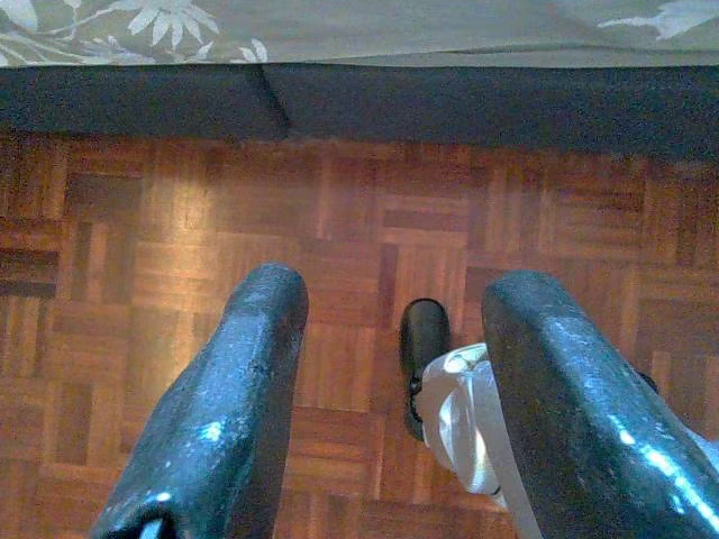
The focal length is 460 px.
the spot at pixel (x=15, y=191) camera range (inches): 28.7
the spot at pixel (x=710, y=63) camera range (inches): 16.2
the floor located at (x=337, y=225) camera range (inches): 27.4
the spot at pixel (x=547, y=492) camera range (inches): 2.9
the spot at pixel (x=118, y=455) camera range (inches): 28.0
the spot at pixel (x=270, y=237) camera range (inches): 27.5
